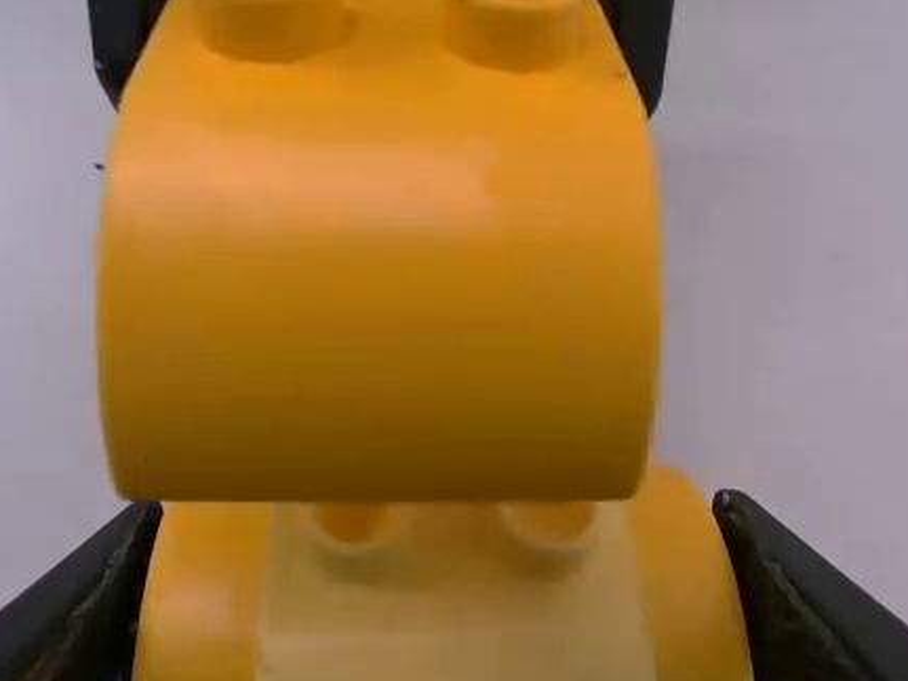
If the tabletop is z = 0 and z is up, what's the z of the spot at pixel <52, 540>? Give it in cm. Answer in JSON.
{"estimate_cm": 0.0}

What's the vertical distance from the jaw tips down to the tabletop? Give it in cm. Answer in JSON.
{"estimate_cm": 1.7}

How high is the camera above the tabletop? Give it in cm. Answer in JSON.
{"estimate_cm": 10.8}

